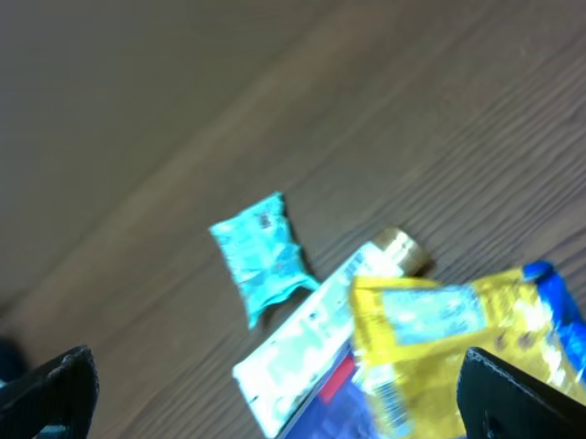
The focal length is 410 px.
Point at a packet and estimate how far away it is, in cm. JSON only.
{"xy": [260, 249], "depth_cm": 41.8}
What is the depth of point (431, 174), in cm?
39.4
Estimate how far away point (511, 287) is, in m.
0.30
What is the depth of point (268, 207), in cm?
44.2
